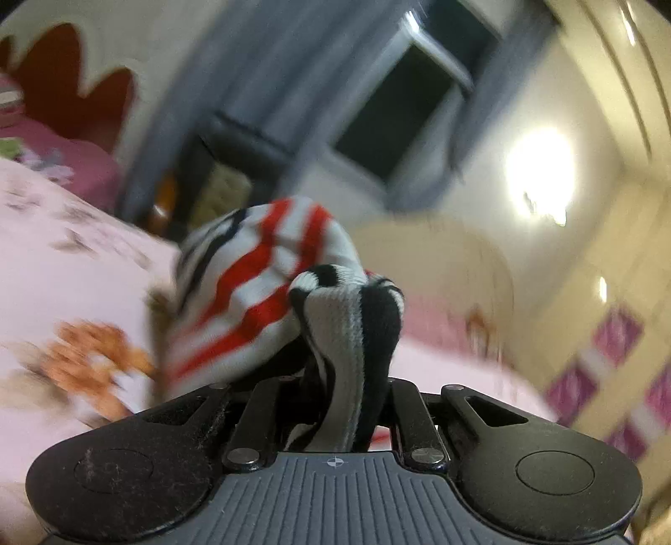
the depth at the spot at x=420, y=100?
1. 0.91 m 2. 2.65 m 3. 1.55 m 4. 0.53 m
3
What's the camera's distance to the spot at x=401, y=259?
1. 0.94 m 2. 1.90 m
2
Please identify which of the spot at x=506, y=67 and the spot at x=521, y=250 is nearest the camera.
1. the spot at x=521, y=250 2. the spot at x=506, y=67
2
